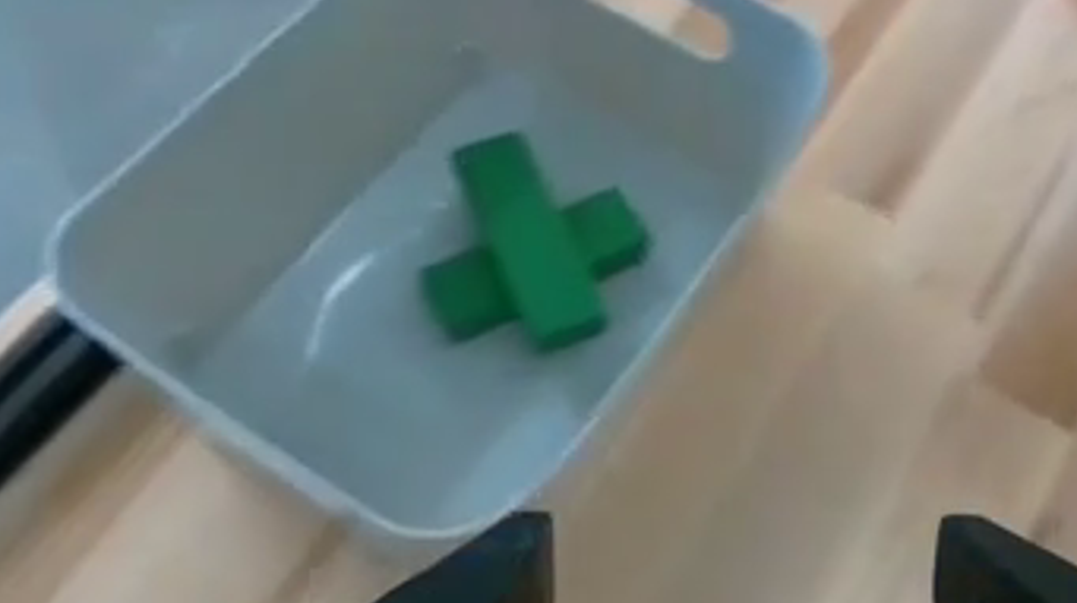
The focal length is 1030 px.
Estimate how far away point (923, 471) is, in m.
0.334
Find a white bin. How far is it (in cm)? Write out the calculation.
Location: (238, 257)
Edge pixels: (273, 38), (654, 350)
Size in the image = √((654 - 273)² + (350 - 38)²) = 492 px
Real size ≈ 14.7 cm
Depth = focal length × real size / size in the image = 1030 × 14.7 / 492 = 30.8 cm
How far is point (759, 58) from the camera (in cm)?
32.0
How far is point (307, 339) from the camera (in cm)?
33.1
